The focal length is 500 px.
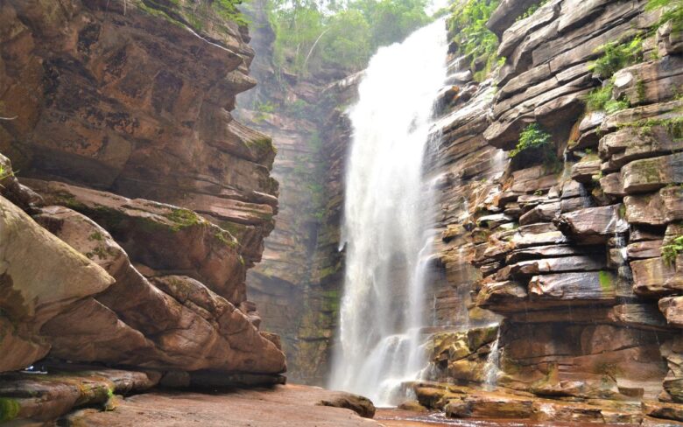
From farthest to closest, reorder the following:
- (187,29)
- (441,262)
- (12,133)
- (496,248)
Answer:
(441,262)
(496,248)
(187,29)
(12,133)

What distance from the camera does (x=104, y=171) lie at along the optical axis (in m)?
15.0

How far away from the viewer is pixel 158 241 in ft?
39.4

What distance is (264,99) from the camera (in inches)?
1642

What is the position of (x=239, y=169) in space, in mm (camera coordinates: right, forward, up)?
(-3883, 18922, 1683)

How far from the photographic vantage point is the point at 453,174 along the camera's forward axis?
2642 centimetres

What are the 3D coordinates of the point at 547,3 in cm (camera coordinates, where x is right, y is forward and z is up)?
(884, 2131, 899)

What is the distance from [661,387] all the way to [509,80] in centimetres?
1348

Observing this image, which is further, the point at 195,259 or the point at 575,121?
the point at 575,121

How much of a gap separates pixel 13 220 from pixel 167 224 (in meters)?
7.13

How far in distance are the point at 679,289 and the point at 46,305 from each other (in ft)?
46.3

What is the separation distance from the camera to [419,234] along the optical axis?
27672mm

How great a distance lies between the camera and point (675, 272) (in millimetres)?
12984

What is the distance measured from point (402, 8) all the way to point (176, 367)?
136 feet

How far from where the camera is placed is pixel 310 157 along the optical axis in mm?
40688

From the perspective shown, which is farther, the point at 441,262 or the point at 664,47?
the point at 441,262

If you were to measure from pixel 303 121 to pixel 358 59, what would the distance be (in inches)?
308

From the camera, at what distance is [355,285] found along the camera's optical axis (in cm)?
3195

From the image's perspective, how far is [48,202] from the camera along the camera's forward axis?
10.6 m

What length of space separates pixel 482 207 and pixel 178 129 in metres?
13.0

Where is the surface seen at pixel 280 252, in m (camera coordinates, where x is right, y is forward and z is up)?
(-4.43, 36.16, -2.83)

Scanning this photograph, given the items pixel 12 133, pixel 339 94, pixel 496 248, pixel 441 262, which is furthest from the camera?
pixel 339 94

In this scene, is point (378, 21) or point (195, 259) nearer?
point (195, 259)
